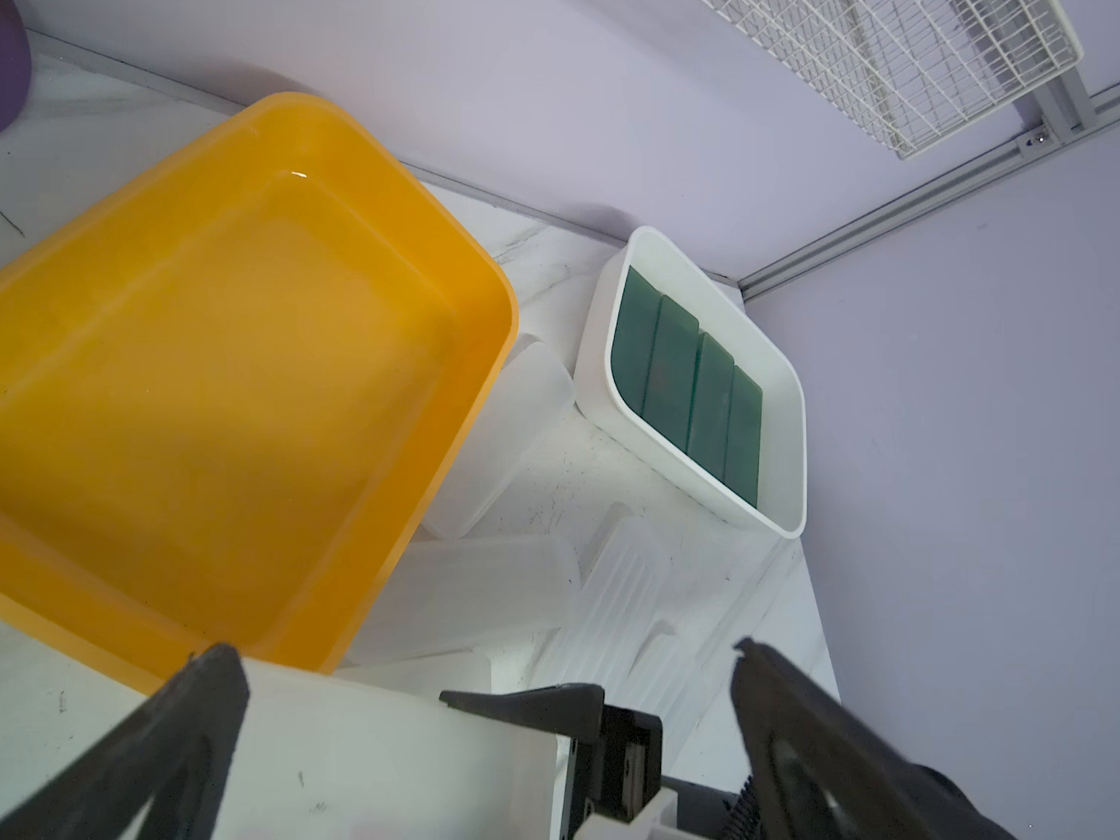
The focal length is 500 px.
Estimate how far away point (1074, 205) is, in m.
0.567
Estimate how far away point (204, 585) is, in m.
0.312
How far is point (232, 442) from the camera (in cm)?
34.5
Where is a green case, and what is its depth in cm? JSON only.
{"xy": [639, 308], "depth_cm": 60.2}
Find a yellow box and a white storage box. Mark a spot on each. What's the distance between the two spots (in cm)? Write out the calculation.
Yellow box: pixel (153, 446), depth ≈ 31.8 cm
White storage box: pixel (649, 253), depth ≈ 60.1 cm
Difference in the image plane ≈ 44.7 cm
Depth difference = 60.1 - 31.8 = 28.3 cm
Straight-line distance = √(difference in the image plane² + depth difference²) = √(44.7² + 28.3²) = 52.9 cm
